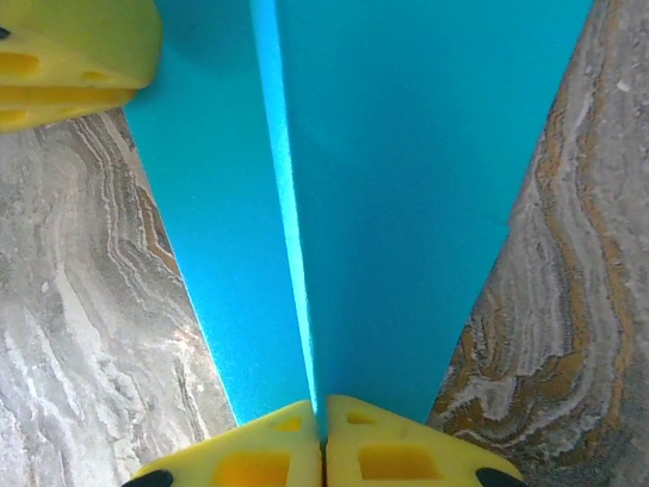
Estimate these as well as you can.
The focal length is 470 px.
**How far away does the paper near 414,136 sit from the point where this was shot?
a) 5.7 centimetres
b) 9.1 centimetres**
b

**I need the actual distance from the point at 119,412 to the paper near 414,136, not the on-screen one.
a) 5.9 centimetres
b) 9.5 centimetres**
b

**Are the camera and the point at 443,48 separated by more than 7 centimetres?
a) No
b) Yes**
b

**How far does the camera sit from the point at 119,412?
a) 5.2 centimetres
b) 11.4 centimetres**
b

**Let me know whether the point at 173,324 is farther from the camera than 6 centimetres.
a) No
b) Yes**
b

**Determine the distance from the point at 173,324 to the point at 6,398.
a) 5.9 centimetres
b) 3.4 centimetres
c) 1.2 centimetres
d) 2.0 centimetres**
a

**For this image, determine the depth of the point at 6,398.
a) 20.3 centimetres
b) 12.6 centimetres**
b

